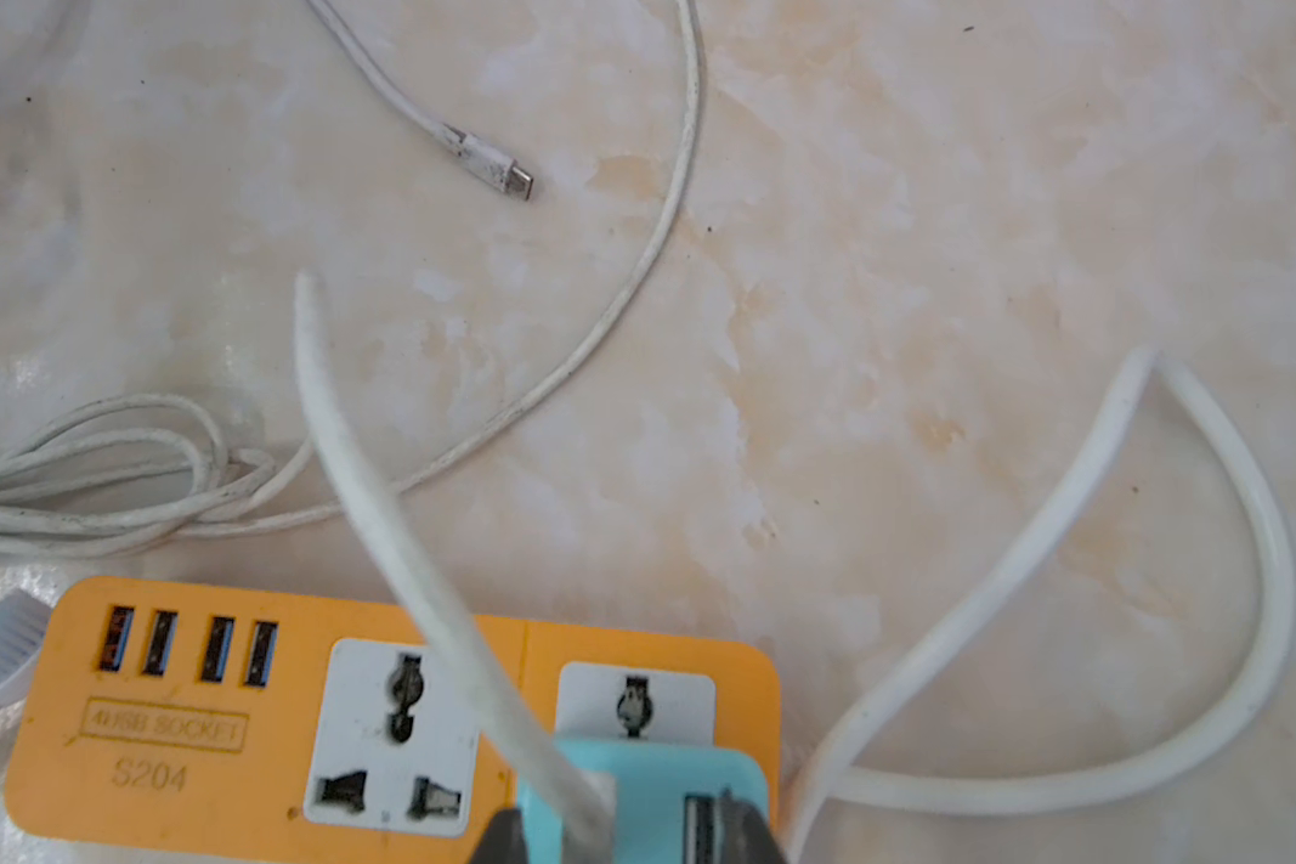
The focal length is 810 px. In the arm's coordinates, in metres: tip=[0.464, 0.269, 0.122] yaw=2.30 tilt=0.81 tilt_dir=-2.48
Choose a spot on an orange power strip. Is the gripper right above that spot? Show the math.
Orange power strip: at (239, 723)
Going straight down, the gripper lands at: (592, 785)
Gap right in the picture ≈ -0.074 m
Gap up in the picture ≈ 0.014 m
Picture right, in the arm's axes = (cos(yaw), sin(yaw)) = (cos(2.30), sin(2.30)) = (-0.666, 0.746)
Picture up, in the arm's axes = (-sin(yaw), cos(yaw)) = (-0.746, -0.666)
Move = gap right × picture right + gap up × picture up = -0.074 × (-0.666, 0.746) + 0.014 × (-0.746, -0.666) = (0.039, -0.065) m
New position = tip + move = (0.464, 0.269) + (0.039, -0.065) = (0.503, 0.204) m
Length of the move = √(0.039² + (-0.065)²) = 0.076 m
Lined up (within 0.02 m)? 0.076 ≥ 0.02, so no
